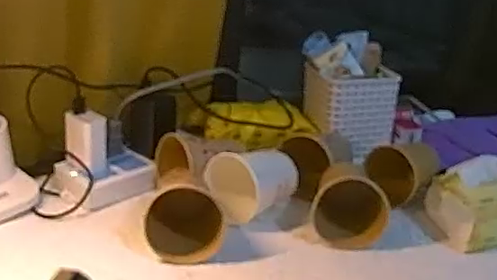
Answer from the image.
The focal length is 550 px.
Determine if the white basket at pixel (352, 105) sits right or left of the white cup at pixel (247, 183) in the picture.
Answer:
right
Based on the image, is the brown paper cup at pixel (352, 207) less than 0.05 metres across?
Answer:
no
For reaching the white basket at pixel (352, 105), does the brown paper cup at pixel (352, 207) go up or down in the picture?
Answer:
up
